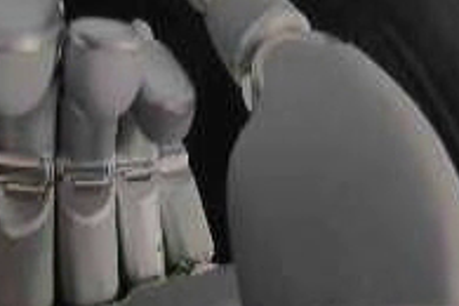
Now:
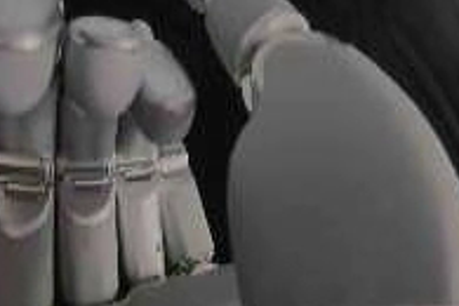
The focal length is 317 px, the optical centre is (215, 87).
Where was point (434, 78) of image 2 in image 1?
[428, 75]
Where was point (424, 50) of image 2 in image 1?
[419, 47]
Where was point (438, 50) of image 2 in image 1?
[433, 47]
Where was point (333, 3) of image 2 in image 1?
out of view
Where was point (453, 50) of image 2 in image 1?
[447, 47]
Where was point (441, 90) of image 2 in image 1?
[435, 87]
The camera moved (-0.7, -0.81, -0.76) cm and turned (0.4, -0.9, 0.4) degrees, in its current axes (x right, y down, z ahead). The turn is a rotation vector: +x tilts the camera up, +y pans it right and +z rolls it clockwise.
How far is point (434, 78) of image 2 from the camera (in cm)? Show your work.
Same point in image 1: (428, 75)
Lens distortion: too large to triangulate
Depth by eye ≈ 103.9 cm
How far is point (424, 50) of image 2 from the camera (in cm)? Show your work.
Same point in image 1: (419, 47)
Lens distortion: too large to triangulate
Depth by eye ≈ 105.1 cm
